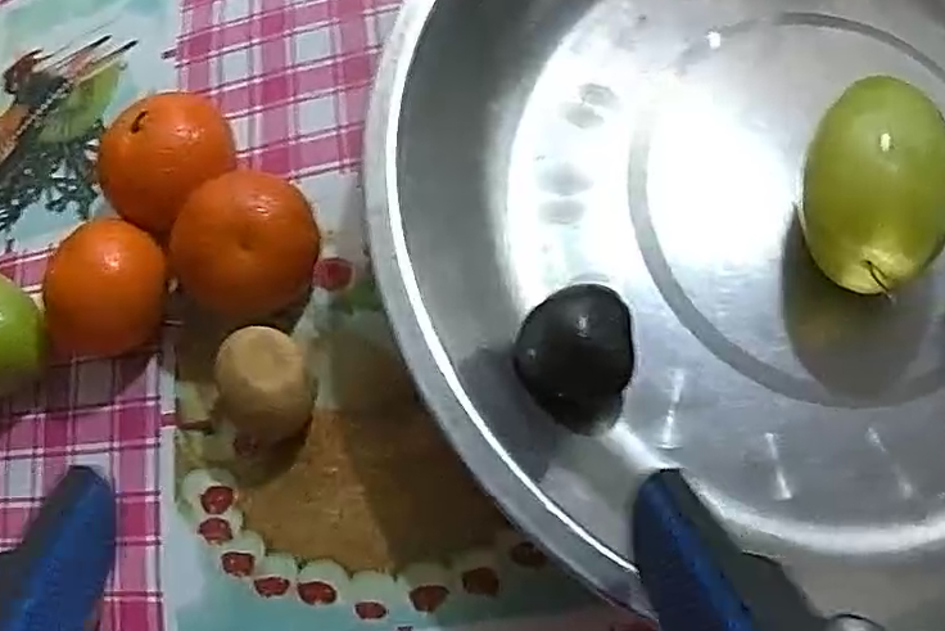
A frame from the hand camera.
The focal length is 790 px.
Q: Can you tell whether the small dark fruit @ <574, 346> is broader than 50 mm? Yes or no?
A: no
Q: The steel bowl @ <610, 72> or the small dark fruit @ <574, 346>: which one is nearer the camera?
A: the small dark fruit
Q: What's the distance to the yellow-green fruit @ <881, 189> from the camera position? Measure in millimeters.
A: Around 139 mm.
